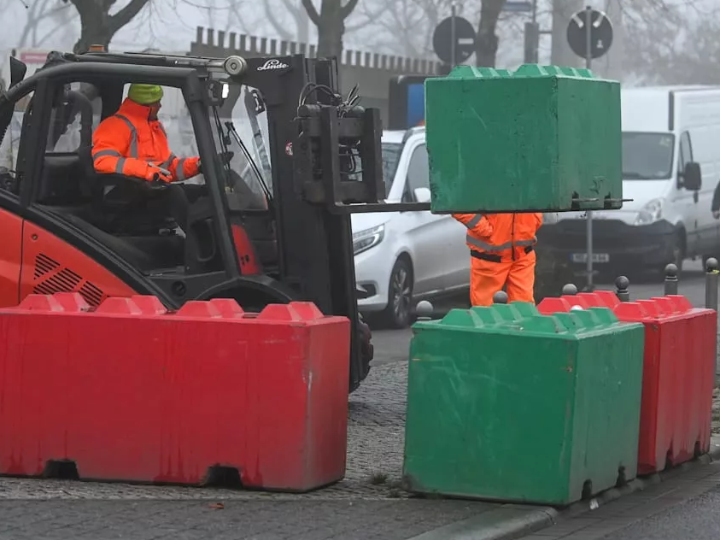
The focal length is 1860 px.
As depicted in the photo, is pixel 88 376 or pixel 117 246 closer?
pixel 88 376

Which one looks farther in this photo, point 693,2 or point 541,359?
point 693,2

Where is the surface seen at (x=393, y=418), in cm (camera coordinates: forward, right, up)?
(1114, 20, -89)

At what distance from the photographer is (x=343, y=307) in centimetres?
1109

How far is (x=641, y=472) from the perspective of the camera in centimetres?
905

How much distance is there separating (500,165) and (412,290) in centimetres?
898

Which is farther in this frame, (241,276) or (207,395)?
(241,276)

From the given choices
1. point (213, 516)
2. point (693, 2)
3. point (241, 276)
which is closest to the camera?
point (213, 516)

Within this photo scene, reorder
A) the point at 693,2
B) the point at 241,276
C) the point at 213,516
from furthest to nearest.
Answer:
the point at 693,2 > the point at 241,276 > the point at 213,516

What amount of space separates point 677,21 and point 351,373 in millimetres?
50804

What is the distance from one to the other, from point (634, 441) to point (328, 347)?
1584 mm

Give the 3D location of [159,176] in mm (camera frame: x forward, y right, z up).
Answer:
(10844, -1170, 545)

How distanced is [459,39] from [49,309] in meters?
16.7

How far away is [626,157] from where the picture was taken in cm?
2540

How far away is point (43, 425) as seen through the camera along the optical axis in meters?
8.61

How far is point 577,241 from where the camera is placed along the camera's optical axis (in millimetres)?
24138

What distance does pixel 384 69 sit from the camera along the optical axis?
3253cm

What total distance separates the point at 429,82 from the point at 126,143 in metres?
2.69

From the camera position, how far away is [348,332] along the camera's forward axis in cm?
845

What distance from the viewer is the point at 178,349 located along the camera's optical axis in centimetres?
834

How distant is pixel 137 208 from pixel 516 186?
3115mm

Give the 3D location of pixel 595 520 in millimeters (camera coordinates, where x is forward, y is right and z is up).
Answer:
(8074, 1023, -1088)

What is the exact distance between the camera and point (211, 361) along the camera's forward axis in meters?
8.27
